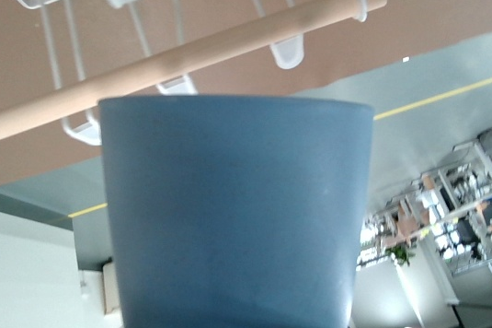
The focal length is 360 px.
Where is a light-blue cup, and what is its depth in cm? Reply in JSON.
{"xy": [235, 237], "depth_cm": 7.9}
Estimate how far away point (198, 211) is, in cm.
7.7
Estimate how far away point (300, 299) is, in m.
0.087
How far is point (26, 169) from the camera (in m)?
0.532
